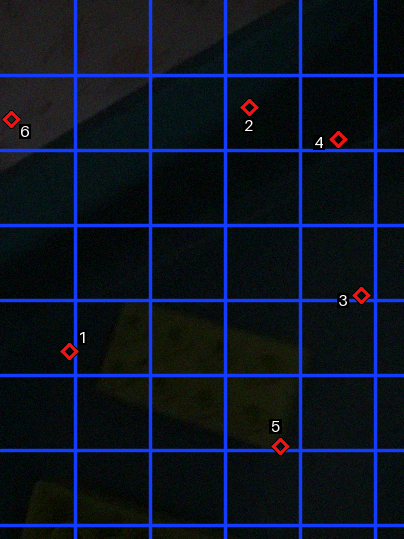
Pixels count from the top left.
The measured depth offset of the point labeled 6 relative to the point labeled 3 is 7 cm.
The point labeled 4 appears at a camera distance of 26 cm.
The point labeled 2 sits 23 cm from the camera.
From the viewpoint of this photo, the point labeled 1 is 28 cm away.
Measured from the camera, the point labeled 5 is 25 cm away.
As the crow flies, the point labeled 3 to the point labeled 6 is 16 cm.
